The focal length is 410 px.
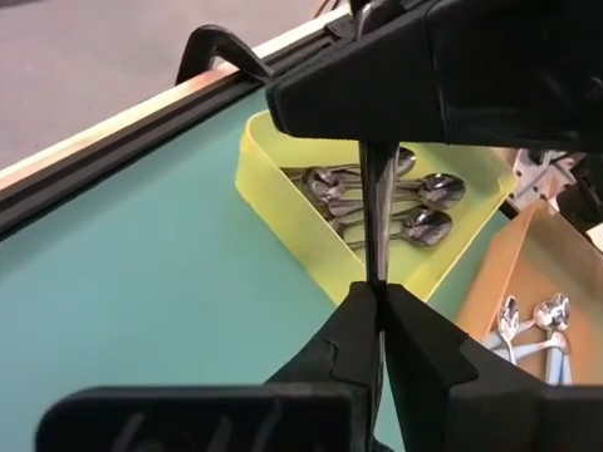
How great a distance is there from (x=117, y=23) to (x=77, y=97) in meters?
0.408

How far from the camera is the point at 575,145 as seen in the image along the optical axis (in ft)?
0.301

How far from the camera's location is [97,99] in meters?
1.361

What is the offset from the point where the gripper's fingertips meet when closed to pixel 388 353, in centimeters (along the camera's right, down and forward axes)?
(-0.2, 0.9, -1.8)

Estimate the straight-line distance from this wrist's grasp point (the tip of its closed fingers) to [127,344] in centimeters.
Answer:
20.6

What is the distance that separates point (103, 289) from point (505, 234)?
386 millimetres

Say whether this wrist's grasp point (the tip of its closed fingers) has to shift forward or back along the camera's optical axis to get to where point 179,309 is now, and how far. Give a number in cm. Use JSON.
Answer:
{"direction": "forward", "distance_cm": 17.5}

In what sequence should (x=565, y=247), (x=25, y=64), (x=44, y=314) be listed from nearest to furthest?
(x=44, y=314), (x=565, y=247), (x=25, y=64)

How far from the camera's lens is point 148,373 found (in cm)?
25.7

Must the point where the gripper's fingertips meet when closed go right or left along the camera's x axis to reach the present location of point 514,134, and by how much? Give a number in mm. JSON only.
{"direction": "right", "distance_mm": 30}

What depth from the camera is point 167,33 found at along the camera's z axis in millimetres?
1635

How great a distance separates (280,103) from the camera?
9.0 cm

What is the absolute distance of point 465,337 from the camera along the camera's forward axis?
7.1 centimetres

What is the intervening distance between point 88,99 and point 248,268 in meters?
1.280

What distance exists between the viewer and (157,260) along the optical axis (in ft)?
0.962

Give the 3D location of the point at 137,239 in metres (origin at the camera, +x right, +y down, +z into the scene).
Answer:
(-0.113, 0.009, 0.295)

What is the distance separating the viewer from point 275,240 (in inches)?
13.37

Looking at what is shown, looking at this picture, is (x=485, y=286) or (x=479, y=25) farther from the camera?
(x=485, y=286)

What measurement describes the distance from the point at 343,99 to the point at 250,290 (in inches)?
9.35

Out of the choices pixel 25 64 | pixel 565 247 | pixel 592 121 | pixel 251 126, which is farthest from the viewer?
pixel 25 64

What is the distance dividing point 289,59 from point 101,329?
32.1 cm

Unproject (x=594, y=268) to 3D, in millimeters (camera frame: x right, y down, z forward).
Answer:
(347, 50, 446)

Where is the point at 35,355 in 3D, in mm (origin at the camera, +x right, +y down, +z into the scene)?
(-147, 73, 240)

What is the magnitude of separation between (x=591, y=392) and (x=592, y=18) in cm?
8.3

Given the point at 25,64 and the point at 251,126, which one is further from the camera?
the point at 25,64

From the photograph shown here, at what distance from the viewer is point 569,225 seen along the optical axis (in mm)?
439

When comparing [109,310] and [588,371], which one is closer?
[109,310]
